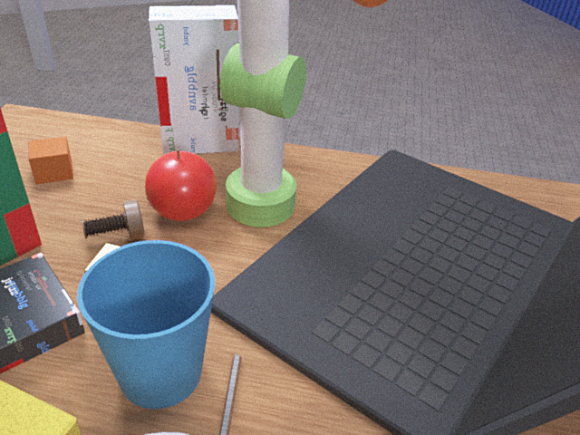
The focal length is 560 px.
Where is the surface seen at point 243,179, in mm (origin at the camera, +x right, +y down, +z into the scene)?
(-47, -38, 559)

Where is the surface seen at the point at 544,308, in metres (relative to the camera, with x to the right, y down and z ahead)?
(0.195, 0.070, 0.435)

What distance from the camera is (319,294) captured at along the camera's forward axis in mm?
487

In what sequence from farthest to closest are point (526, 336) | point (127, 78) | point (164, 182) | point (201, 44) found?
1. point (127, 78)
2. point (201, 44)
3. point (164, 182)
4. point (526, 336)

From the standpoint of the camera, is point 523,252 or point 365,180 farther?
point 365,180

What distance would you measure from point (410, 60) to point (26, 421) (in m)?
2.54

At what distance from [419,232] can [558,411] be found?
0.28 m

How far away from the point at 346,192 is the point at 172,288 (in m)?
0.25

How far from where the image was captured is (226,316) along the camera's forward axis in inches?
18.28

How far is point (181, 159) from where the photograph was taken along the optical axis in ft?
1.78

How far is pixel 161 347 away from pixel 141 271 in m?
0.08

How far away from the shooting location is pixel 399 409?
0.41 metres

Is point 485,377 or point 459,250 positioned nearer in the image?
point 485,377

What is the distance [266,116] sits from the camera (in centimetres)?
50.4

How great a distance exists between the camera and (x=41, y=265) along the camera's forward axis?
18.71 inches

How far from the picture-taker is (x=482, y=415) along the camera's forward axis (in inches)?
14.41

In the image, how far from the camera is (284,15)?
1.476 ft
